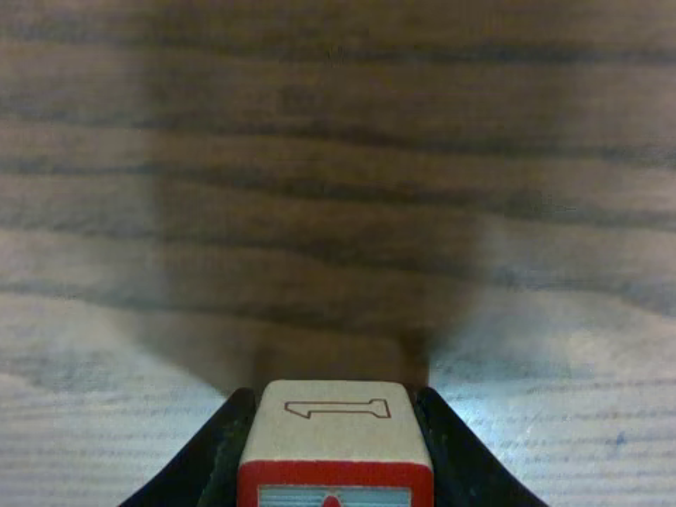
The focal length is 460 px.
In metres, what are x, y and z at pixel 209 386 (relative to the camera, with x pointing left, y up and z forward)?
(0.027, -0.028, 0.096)

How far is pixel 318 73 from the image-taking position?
0.076 m

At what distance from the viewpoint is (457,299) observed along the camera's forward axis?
90 millimetres

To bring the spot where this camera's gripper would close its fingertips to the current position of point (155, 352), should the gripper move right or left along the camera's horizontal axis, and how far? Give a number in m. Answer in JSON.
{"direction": "left", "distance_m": 0.035}

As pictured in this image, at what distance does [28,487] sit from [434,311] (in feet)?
0.340

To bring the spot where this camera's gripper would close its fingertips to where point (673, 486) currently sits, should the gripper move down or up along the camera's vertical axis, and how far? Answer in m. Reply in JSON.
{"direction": "down", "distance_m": 0.020}

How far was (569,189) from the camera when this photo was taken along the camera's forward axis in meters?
0.083

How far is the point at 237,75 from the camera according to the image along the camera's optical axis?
7.6 cm

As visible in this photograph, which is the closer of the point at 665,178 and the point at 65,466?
the point at 665,178

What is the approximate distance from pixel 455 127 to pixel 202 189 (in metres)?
0.046

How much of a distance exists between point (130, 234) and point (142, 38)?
34 mm

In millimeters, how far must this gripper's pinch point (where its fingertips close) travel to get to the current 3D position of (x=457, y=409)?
29

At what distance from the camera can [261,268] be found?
8.7cm

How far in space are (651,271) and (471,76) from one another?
0.051m

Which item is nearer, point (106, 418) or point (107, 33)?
point (107, 33)

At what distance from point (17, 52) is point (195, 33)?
30 millimetres

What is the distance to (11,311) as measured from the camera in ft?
0.296

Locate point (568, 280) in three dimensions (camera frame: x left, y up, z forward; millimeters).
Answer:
(-44, -5, 89)

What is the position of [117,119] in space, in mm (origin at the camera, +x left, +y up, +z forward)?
(38, 23, 78)

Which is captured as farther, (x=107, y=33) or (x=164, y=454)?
(x=164, y=454)

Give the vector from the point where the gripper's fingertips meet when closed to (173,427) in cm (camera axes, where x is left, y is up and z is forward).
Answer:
(3.3, -0.5, 0.5)

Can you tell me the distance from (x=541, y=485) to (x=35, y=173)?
0.410 feet

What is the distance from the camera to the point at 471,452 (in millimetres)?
69

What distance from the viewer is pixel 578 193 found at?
0.272ft

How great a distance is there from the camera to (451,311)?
9.1 centimetres
